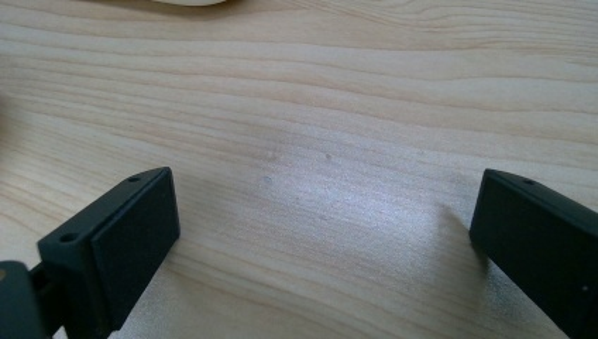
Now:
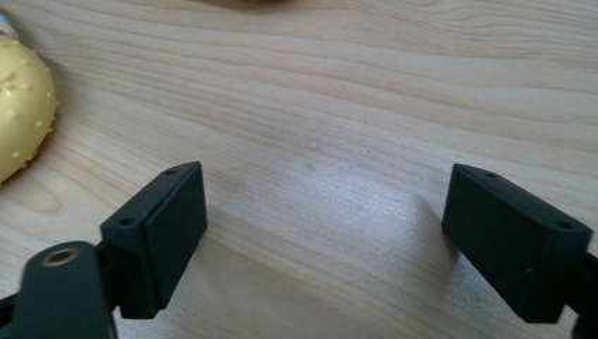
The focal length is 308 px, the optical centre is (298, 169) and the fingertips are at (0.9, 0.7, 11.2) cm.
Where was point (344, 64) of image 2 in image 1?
[299, 66]
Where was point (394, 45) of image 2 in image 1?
[349, 43]
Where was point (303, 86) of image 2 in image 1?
[257, 93]
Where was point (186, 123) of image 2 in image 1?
[132, 142]
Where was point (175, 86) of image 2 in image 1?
[120, 103]
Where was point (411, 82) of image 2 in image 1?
[369, 80]
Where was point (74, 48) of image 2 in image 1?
[5, 69]
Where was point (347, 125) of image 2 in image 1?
[305, 130]
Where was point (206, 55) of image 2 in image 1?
[153, 67]
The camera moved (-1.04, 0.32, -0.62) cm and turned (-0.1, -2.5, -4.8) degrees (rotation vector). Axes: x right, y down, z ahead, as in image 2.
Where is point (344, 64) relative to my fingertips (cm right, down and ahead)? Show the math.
In image 1: (299, 66)
Lens distortion: small
With the camera's turn undone = (299, 66) rotated by (0.1, 2.5, 4.8) degrees = (321, 66)
Shift in x = 321 − 344 = -23 px
Pixels from centre = 321 − 298 = 23 px
Depth = (focal length × move right − pixels from centre × move ahead) / shift = (308 × (-1.04) − 23 × (-0.62)) / (-23) = (-320.32 − (-14.26)) / (-23) = -306.06 / (-23) = 13.3 cm
Right of the camera = (x − centre x) × depth / focal length = (344 − 298) × 13.3 / 308 = 2.0 cm
Down from the camera = (y − centre y) × depth / focal length = (64 − 169) × 13.3 / 308 = -4.5 cm
Offset = (right, down, depth) − fingertips = (2.0, -4.5, 13.3) − (0.9, 0.7, 11.2) = (1.1, -5.2, 2.1) cm
Is that point where the fingertips would close? no
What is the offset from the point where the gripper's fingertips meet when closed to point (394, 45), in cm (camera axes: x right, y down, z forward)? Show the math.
In image 1: (349, 43)
Lens distortion: small
With the camera's turn undone = (349, 43) rotated by (0.1, 2.5, 4.8) degrees = (373, 47)
Shift in x = 373 − 394 = -21 px
Pixels from centre = 373 − 298 = 75 px
Depth = (focal length × move right − pixels from centre × move ahead) / shift = (308 × (-1.04) − 75 × (-0.62)) / (-21) = (-320.32 − (-46.5)) / (-21) = -273.82 / (-21) = 13.0 cm
Right of the camera = (x − centre x) × depth / focal length = (394 − 298) × 13.0 / 308 = 4.1 cm
Down from the camera = (y − centre y) × depth / focal length = (45 − 169) × 13.0 / 308 = -5.2 cm
Offset = (right, down, depth) − fingertips = (4.1, -5.2, 13.0) − (0.9, 0.7, 11.2) = (3.2, -5.9, 1.8) cm
Is that point where the fingertips would close? no
